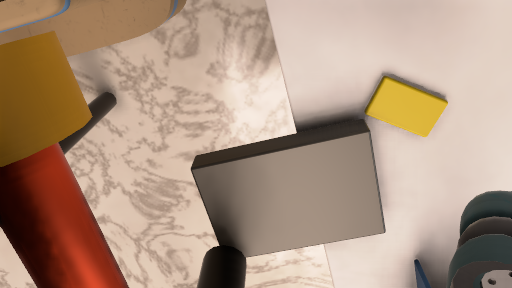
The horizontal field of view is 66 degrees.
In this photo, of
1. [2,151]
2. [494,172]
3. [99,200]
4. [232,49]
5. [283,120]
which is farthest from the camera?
[99,200]

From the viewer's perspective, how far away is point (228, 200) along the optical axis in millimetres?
297

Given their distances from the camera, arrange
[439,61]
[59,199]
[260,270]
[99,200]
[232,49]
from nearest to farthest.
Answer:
[59,199] → [439,61] → [232,49] → [99,200] → [260,270]

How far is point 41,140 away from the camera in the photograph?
0.351 feet

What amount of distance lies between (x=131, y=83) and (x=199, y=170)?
874 millimetres

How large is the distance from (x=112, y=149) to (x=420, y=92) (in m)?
1.056

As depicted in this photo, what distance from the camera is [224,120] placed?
1.123 m

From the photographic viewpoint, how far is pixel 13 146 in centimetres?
10.2

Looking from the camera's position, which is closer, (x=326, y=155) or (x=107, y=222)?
(x=326, y=155)

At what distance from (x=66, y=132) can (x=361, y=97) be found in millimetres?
214

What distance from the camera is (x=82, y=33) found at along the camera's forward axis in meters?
0.835

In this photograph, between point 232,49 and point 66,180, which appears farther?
point 232,49

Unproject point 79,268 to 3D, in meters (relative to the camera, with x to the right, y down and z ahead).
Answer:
(-0.058, 0.041, 0.130)

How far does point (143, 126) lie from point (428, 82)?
97.4 centimetres

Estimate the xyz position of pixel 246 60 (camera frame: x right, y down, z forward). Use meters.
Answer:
(-0.025, -0.220, 1.046)

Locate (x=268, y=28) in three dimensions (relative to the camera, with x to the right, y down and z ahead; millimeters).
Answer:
(32, -293, 1008)

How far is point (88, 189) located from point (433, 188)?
1.150 meters

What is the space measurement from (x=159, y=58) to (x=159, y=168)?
337mm

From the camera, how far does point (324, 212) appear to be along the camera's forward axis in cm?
29.8

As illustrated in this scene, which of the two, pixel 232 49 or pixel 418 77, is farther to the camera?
pixel 232 49

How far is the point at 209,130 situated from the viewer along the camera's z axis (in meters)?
1.138

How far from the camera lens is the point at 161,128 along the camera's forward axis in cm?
114.2

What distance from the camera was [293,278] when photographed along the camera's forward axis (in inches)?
53.88
